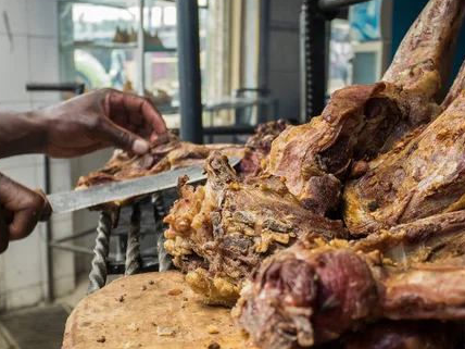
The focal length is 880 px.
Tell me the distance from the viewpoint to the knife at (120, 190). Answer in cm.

Around 96.0 cm.

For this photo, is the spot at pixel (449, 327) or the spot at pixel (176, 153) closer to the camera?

The spot at pixel (449, 327).

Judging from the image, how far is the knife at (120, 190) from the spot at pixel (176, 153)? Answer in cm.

Around 13.4 cm.

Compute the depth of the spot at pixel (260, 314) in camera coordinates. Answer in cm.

Around 62.1 cm.

